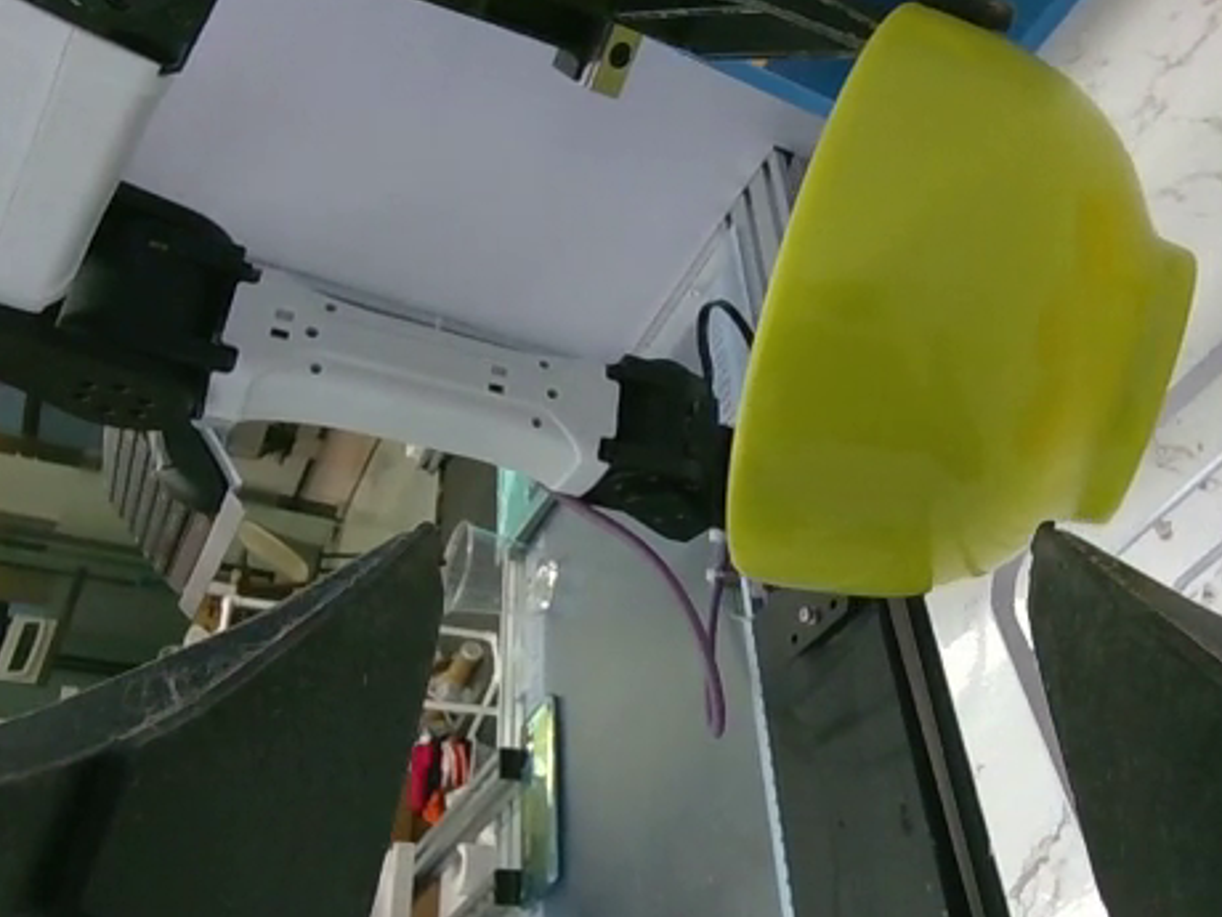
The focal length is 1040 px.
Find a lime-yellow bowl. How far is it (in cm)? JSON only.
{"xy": [978, 306], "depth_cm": 15.3}
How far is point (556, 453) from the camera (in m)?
0.55
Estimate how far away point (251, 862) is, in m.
0.09
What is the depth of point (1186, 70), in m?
0.47
